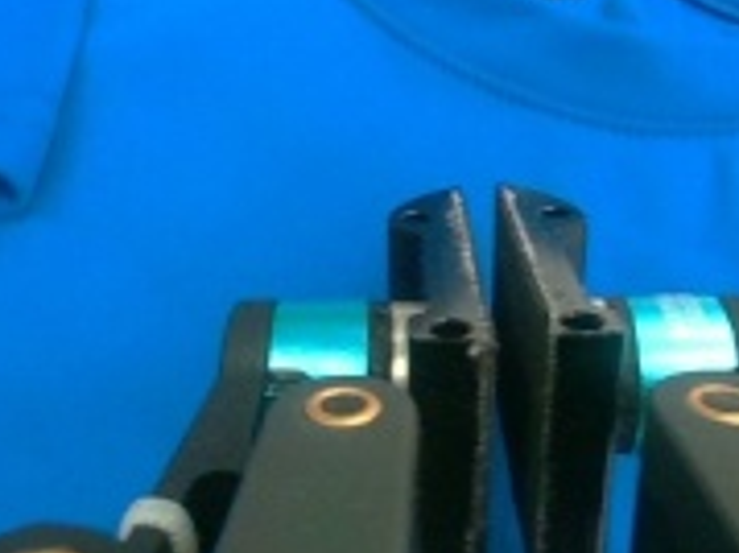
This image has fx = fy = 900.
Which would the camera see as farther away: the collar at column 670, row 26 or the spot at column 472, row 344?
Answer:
The collar at column 670, row 26
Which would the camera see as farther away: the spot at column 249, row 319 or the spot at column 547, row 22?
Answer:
The spot at column 547, row 22
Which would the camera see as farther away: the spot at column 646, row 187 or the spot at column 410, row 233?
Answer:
The spot at column 646, row 187
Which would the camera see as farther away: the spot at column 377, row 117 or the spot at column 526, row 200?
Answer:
The spot at column 377, row 117
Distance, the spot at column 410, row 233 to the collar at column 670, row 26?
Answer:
Around 0.080 m
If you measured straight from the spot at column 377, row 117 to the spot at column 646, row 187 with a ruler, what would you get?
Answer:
Around 0.045 m
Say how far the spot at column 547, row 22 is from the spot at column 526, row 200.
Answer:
Around 0.054 m
